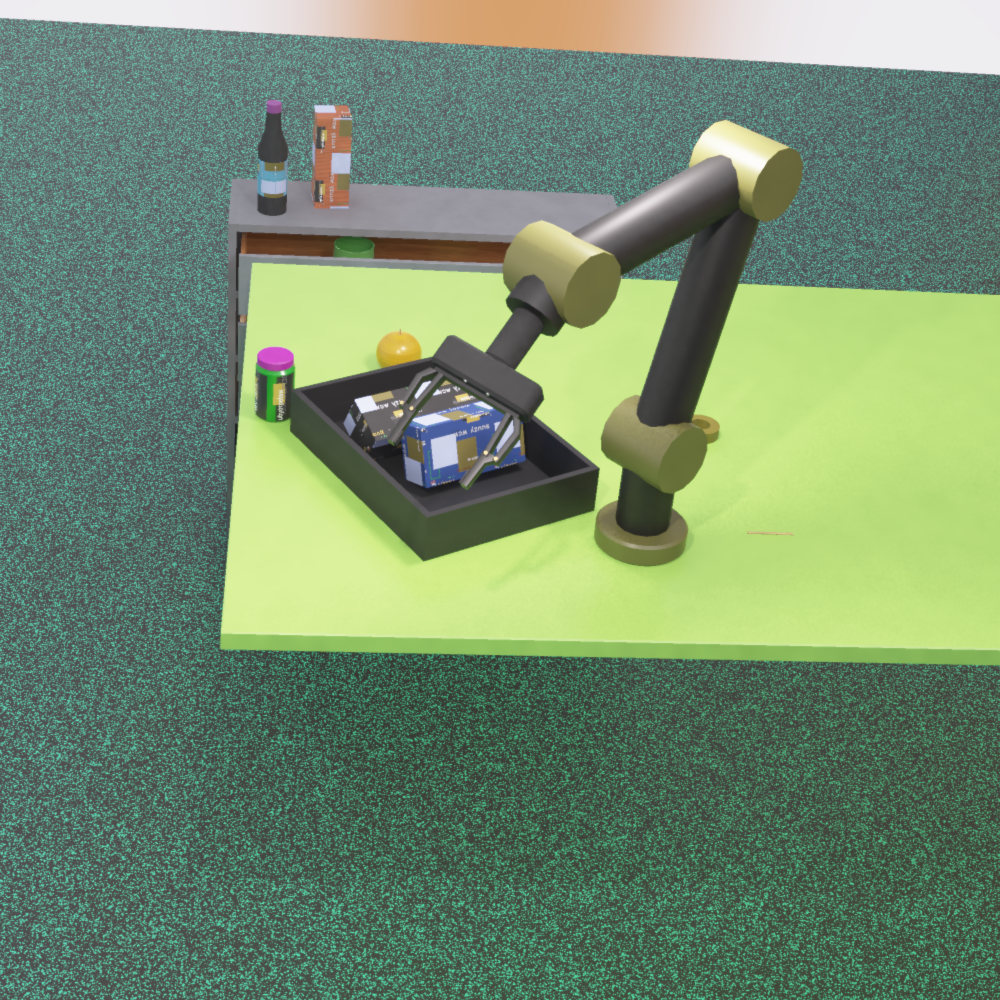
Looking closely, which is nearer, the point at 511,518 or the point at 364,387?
the point at 511,518

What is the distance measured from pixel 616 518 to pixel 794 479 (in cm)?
36.6

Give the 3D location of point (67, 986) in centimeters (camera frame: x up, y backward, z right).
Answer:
(-79.3, -300.9, -70.5)

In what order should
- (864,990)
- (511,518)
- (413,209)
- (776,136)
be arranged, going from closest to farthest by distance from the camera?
(511,518)
(864,990)
(413,209)
(776,136)

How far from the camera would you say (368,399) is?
279.6cm

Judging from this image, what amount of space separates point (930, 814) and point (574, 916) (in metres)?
0.772

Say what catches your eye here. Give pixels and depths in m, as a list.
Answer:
- jar [274, 384]: 2.857 m

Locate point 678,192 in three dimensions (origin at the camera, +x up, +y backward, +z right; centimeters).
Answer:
(39.8, -238.9, 23.1)

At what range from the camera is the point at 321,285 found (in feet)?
10.897

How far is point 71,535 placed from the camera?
4092mm

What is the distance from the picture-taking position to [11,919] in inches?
122.89

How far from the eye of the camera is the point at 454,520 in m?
2.605

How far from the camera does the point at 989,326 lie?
3.411 meters

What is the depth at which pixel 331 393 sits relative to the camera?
2.879m

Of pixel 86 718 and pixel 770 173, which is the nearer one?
pixel 770 173

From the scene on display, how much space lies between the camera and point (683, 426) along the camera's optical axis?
256.0 cm

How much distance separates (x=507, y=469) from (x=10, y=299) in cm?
260.2

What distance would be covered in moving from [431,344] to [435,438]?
474mm
